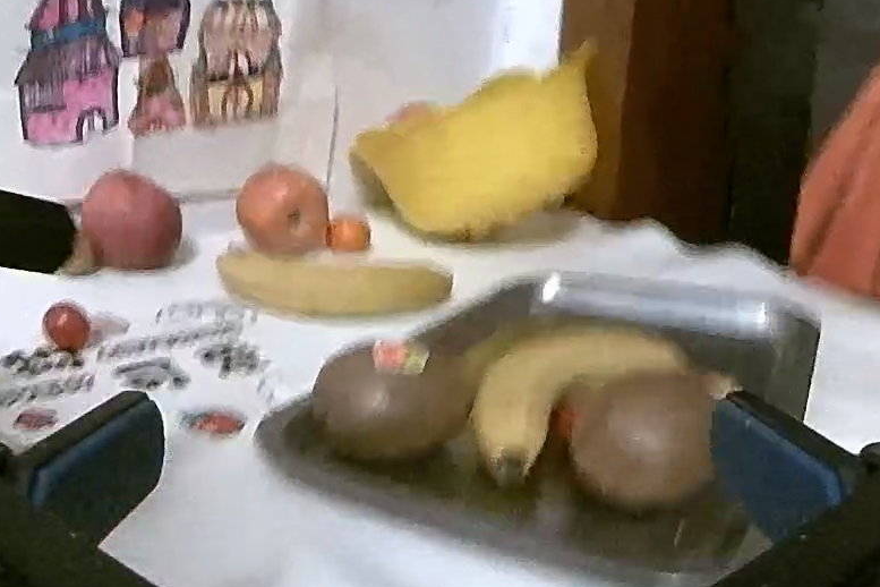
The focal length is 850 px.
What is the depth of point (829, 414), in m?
0.401
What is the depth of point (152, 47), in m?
0.581
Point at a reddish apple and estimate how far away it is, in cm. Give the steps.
Location: (128, 214)
Opposite edges: (131, 172), (131, 270)
Size in pixels = 270 − 172 = 98 px
Actual size ≈ 6.5 cm
Depth = focal length × actual size ÷ size in pixels = 850 × 6.5 ÷ 98 = 56.4 cm
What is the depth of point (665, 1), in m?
0.809
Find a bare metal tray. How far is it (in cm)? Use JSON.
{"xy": [751, 337], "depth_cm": 48.4}
